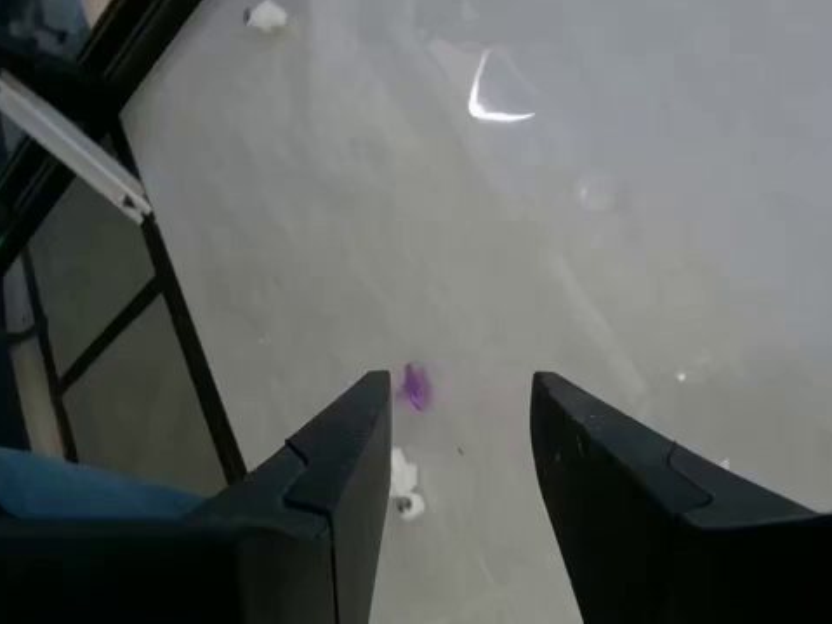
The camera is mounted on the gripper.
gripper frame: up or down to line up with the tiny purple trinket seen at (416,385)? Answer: Down.
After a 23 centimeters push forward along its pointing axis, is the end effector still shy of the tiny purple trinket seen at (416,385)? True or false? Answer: False.
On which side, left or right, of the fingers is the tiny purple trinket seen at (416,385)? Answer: left
